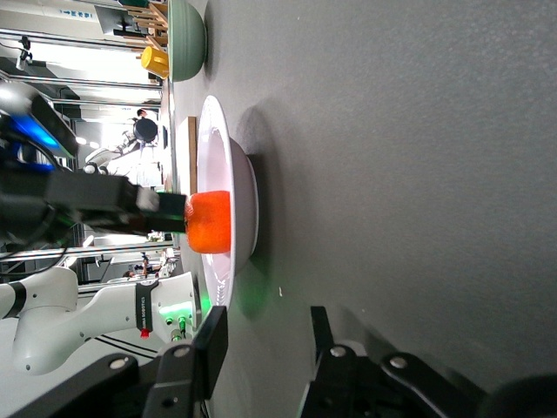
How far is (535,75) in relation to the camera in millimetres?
81

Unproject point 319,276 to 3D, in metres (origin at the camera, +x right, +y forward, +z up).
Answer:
(0.022, 0.194, -0.038)

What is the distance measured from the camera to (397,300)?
132 millimetres

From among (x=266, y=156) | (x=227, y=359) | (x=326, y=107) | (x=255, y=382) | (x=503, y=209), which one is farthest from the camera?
(x=227, y=359)

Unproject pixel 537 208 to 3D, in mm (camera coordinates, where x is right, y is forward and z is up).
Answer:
(63, 82, 0)

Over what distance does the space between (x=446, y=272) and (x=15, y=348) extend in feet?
2.977

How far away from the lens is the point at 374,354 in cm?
14.7

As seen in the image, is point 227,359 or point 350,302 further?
point 227,359

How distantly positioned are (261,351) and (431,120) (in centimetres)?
26.5

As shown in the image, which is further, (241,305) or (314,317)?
(241,305)

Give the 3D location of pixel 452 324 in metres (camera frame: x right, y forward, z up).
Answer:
(0.055, 0.107, -0.037)

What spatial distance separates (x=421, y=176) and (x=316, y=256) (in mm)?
94

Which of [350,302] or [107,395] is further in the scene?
[350,302]

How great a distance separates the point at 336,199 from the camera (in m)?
0.173

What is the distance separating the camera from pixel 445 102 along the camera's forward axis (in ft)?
0.350

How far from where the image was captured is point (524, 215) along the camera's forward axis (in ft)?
0.279

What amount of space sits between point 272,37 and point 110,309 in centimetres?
76.0

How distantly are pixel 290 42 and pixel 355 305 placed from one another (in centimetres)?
16.9

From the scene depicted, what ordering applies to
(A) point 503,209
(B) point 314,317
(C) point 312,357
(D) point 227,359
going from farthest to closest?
1. (D) point 227,359
2. (C) point 312,357
3. (B) point 314,317
4. (A) point 503,209

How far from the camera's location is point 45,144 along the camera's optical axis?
1.010 feet

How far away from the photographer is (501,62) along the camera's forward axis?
89 mm

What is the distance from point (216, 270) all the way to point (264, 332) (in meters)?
0.098

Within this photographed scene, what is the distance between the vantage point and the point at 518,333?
0.087 metres
